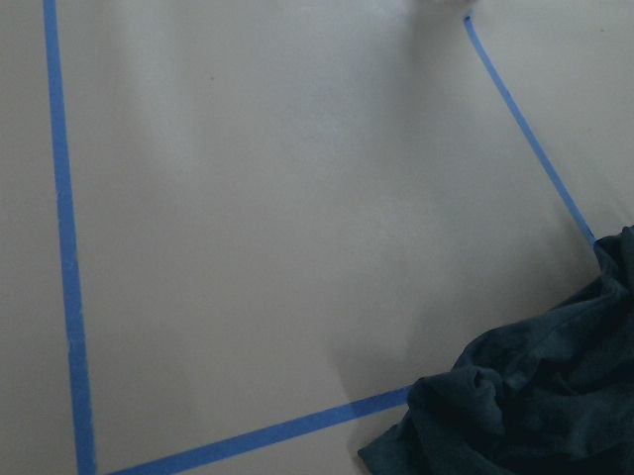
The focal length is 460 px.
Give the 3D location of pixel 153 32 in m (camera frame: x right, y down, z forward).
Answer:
(-0.142, -0.180, 0.397)

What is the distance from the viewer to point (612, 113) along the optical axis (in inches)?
18.66

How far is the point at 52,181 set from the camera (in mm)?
318

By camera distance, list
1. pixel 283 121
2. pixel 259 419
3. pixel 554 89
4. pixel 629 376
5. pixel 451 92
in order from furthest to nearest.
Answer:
pixel 554 89
pixel 451 92
pixel 283 121
pixel 629 376
pixel 259 419

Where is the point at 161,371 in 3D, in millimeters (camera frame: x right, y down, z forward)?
(-94, 79, 278)

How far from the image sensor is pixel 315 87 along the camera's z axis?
1.332ft

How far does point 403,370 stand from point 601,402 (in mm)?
131

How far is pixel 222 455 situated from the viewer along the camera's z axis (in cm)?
26.4

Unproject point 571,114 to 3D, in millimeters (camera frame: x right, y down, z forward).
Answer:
(253, -126, 460)

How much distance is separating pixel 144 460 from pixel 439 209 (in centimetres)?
27.1

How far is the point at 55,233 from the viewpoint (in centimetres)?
30.3

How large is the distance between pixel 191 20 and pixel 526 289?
0.365 m

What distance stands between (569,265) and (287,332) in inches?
9.36

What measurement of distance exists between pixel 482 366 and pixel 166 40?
1.184 feet

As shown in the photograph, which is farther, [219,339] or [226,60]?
[226,60]

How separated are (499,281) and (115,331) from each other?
0.274 m

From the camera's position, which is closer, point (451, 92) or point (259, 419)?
point (259, 419)

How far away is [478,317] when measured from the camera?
1.101 feet

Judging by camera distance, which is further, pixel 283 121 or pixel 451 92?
pixel 451 92

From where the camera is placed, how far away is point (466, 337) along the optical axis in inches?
12.83

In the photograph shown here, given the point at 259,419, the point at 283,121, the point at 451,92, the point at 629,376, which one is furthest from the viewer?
the point at 451,92

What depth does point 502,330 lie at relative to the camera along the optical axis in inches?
12.32

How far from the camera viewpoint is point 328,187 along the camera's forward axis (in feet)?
1.183
